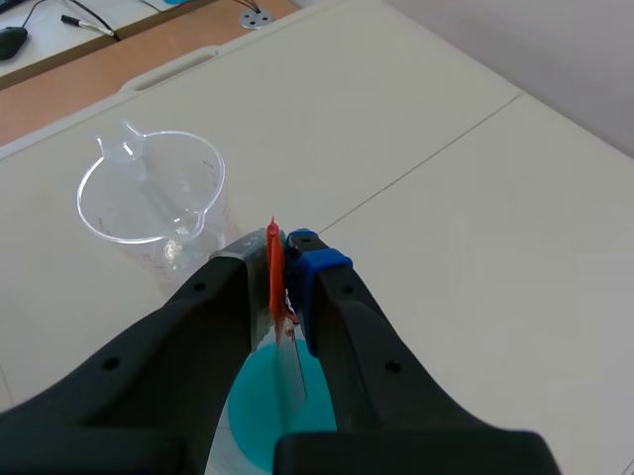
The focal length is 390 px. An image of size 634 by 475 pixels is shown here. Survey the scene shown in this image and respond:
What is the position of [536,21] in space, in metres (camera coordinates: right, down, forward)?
(0.275, -0.276, 0.492)

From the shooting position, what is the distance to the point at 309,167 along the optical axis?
14.42 inches

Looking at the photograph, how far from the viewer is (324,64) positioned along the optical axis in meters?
0.436

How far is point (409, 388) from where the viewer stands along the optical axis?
6.2 cm

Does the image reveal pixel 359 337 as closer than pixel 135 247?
Yes

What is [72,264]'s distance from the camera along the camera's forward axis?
1.045 feet

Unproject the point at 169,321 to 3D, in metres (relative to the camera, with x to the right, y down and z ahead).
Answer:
(-0.030, 0.017, 0.076)

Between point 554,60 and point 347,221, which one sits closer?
point 347,221

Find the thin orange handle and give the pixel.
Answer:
[271, 267]

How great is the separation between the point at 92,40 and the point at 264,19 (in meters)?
0.357

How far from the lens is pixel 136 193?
290 millimetres

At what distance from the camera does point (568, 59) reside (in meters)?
0.489

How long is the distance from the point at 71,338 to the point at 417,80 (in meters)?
0.405

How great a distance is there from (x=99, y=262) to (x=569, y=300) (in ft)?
1.245

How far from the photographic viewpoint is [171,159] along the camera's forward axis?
0.287m

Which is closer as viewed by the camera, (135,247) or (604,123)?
(135,247)

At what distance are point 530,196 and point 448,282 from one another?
12.0 centimetres

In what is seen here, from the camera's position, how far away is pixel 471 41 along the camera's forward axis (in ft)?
1.903
